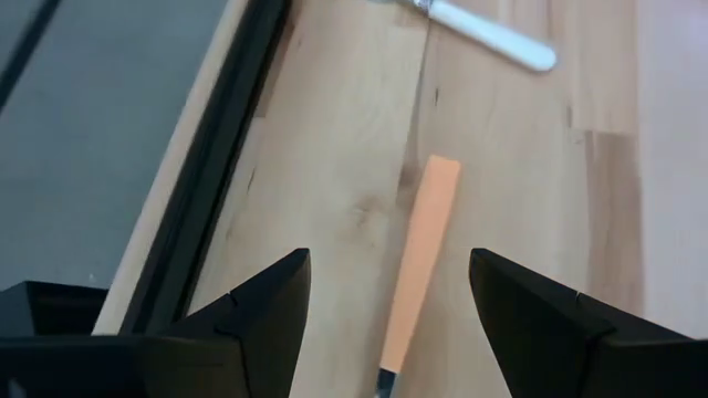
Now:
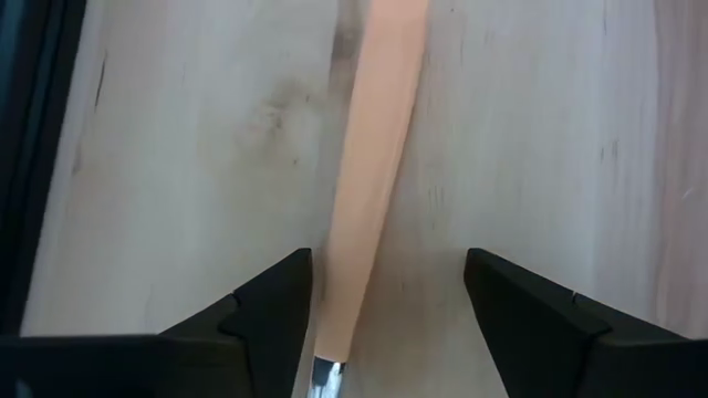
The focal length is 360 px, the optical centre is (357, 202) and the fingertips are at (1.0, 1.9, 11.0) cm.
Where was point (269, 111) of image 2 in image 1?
[357, 211]
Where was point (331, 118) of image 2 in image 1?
[396, 222]
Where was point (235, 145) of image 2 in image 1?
[333, 231]
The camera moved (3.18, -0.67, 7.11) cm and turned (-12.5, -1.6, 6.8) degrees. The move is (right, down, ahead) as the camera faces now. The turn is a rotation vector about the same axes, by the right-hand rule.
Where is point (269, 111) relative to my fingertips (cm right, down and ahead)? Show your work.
Match in image 1: (357, 211)
Lens distortion: small
Corrected for the turn = (357, 211) rotated by (12.5, 1.6, -6.8) degrees = (364, 131)
Shift in x = 364 - 269 = 95 px
Pixels from centre = 364 - 357 = 7 px
Depth = (focal length * move right - pixels from centre * move ahead) / shift = (360 * 3.18 - 7 * 7.11) / 95 = (1144.8 - 49.77) / 95 = 1095.03 / 95 = 11.5 cm
Right of the camera = (x - centre x) * depth / focal length = (269 - 357) * 11.5 / 360 = -2.8 cm
Down from the camera = (y - centre y) * depth / focal length = (111 - 202) * 11.5 / 360 = -2.9 cm
Offset = (right, down, depth) - fingertips = (-2.8, -2.9, 11.5) - (1.0, 1.9, 11.0) = (-3.8, -4.8, 0.5) cm
Is that point where the fingertips would close? no
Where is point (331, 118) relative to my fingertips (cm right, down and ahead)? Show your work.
Match in image 1: (396, 222)
Lens distortion: small
Corrected for the turn = (396, 222) rotated by (12.5, 1.6, -6.8) degrees = (404, 138)
Shift in x = 404 - 331 = 73 px
Pixels from centre = 404 - 357 = 47 px
Depth = (focal length * move right - pixels from centre * move ahead) / shift = (360 * 3.18 - 47 * 7.11) / 73 = (1144.8 - 334.17) / 73 = 810.63 / 73 = 11.1 cm
Right of the camera = (x - centre x) * depth / focal length = (331 - 357) * 11.1 / 360 = -0.8 cm
Down from the camera = (y - centre y) * depth / focal length = (118 - 202) * 11.1 / 360 = -2.6 cm
Offset = (right, down, depth) - fingertips = (-0.8, -2.6, 11.1) - (1.0, 1.9, 11.0) = (-1.8, -4.5, 0.1) cm
Is that point where the fingertips would close? no
